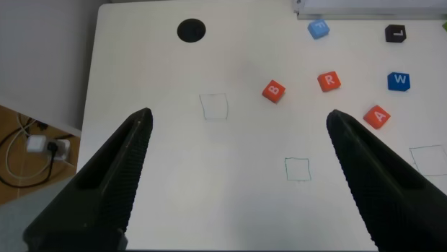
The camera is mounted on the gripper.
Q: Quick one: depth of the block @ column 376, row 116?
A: 40.3 cm
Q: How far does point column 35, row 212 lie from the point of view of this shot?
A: 53.3 cm
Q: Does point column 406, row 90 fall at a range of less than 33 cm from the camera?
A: no
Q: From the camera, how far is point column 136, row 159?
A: 10.1 cm
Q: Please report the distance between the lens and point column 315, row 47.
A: 46.1 cm
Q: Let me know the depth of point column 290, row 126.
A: 41.5 cm
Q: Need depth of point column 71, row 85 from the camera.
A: 42.9 cm
